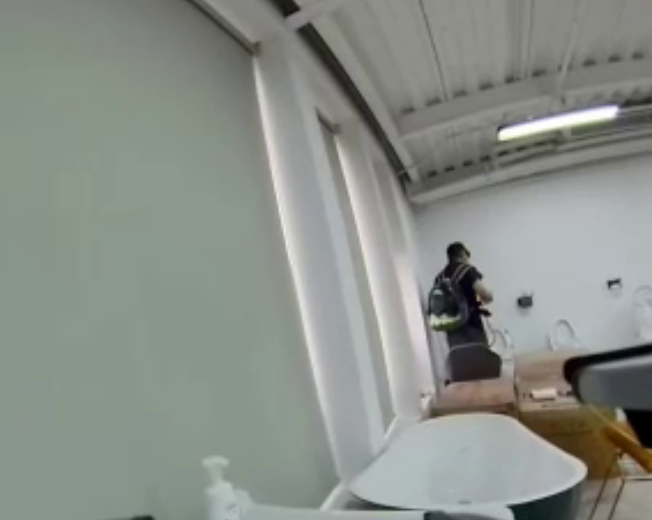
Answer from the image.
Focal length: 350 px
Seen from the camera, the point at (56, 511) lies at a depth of thirty-four centimetres.
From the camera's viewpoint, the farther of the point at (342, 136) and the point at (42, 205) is the point at (342, 136).
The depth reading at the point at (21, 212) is forty-nine centimetres.
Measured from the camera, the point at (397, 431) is one hundred eighty-five centimetres away.
